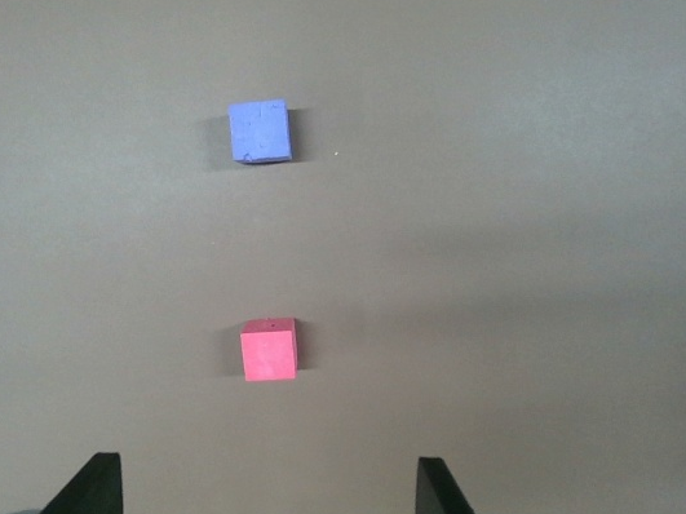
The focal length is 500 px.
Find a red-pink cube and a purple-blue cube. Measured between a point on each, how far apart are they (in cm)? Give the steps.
Red-pink cube: pixel (266, 339), depth: about 58.0 cm
Purple-blue cube: pixel (261, 141), depth: about 53.8 cm
Offset in the image plane: about 21.6 cm
Depth offset = 58.0 - 53.8 = 4.2 cm
Total distance = sqrt(offset in the image plane^2 + depth offset^2) = sqrt(21.6^2 + 4.2^2) = 22.0 cm
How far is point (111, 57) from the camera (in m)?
0.577
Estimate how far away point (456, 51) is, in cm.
56.7
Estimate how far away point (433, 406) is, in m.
0.654
